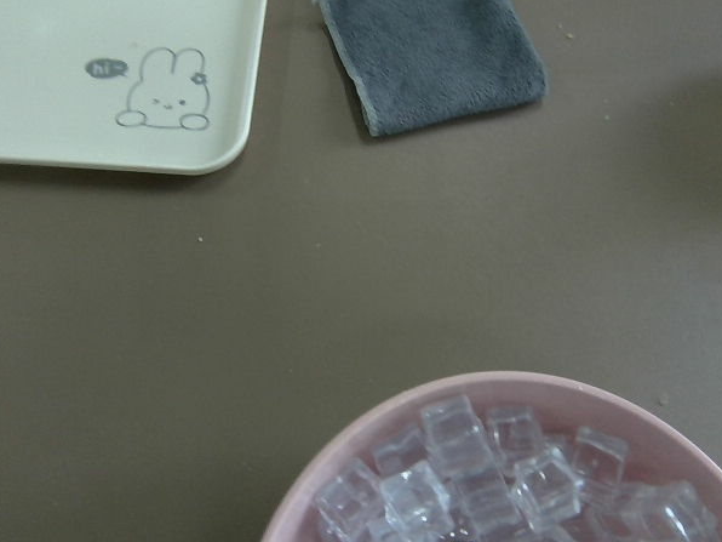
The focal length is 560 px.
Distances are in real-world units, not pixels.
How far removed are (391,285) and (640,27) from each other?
0.859 ft

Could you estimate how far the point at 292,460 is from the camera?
0.300m

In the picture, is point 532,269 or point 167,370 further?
point 532,269

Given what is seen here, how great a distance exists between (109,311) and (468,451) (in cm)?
21.9

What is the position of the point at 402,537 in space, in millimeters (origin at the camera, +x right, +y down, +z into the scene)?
(17, 107, 225)

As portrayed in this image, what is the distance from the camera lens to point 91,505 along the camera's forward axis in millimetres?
292

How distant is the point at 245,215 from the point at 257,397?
0.111 m

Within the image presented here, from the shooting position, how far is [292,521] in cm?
21.4

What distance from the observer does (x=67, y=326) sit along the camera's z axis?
32.3 cm

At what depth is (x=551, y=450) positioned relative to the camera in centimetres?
22.8

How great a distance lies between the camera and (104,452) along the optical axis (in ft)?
0.986

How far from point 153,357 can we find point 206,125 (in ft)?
0.497

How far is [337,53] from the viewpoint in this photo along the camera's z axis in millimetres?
385

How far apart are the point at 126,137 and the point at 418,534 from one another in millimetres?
292

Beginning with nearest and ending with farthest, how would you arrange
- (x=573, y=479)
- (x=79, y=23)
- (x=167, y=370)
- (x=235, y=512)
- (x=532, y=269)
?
(x=573, y=479) → (x=235, y=512) → (x=167, y=370) → (x=532, y=269) → (x=79, y=23)

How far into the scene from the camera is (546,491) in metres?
0.225

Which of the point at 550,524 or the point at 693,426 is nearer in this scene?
the point at 550,524

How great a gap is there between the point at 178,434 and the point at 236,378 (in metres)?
0.042

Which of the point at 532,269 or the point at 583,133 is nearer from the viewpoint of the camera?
the point at 532,269

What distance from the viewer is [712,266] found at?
13.25 inches

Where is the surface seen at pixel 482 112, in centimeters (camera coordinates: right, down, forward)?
(8.1, -10.5, 37.1)

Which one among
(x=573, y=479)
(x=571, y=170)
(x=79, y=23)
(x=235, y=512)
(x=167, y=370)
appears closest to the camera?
(x=573, y=479)

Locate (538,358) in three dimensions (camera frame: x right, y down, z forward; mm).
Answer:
(101, 50, 318)
